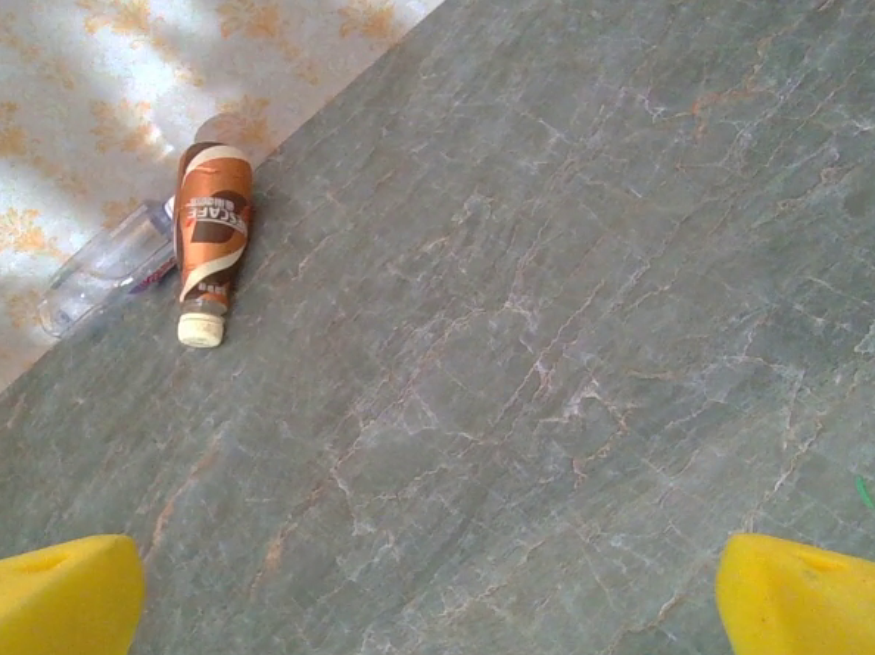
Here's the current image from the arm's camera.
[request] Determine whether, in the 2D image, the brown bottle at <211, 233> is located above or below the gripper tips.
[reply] Above
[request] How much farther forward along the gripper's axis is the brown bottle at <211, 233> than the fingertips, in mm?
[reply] 369 mm
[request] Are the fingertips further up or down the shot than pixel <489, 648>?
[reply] Up
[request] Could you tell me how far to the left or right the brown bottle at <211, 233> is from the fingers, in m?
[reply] Left: 0.168 m
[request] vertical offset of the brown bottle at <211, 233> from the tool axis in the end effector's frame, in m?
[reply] Down: 0.044 m
